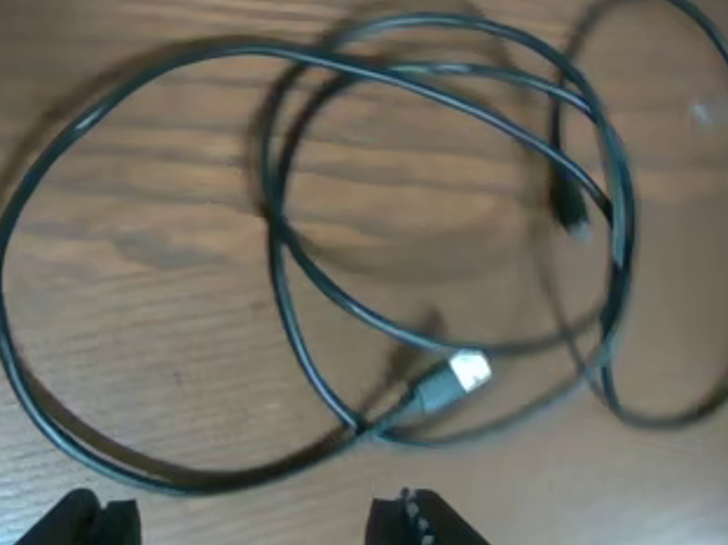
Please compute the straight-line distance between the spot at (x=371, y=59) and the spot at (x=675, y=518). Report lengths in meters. Around 0.272 m, point to point.
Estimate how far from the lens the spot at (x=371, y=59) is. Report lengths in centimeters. Around 29.8 cm.
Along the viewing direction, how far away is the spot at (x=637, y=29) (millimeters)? About 393 mm from the camera.
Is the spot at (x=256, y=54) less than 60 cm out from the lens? yes
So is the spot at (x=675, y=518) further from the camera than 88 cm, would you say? no
